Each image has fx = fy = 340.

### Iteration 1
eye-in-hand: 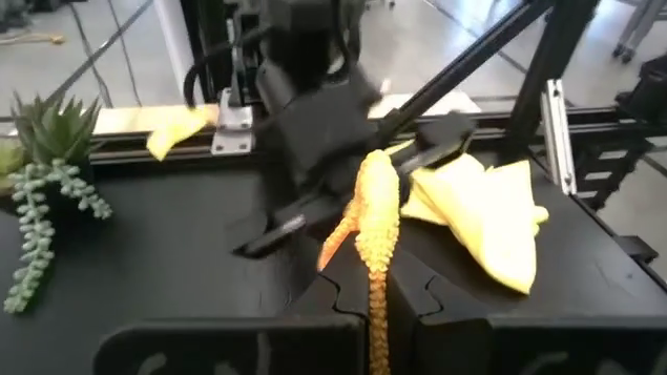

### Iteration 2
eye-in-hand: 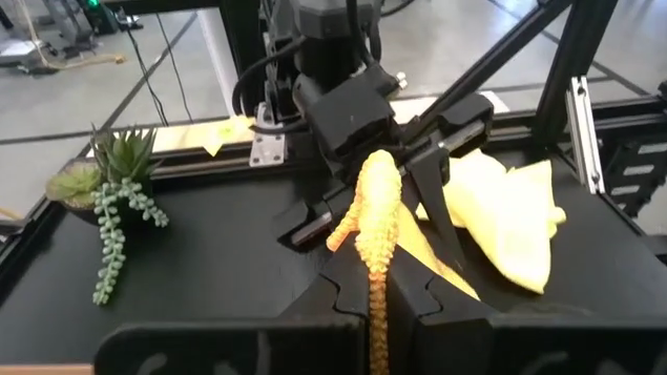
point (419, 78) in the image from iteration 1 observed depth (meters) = 2.79
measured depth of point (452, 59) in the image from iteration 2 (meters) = 2.86
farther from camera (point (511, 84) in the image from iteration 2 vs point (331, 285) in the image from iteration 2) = point (511, 84) in the image from iteration 2
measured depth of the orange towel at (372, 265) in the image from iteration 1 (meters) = 0.08
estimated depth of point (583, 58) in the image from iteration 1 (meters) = 3.05
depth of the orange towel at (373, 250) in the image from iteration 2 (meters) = 0.09
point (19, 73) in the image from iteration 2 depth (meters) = 3.40
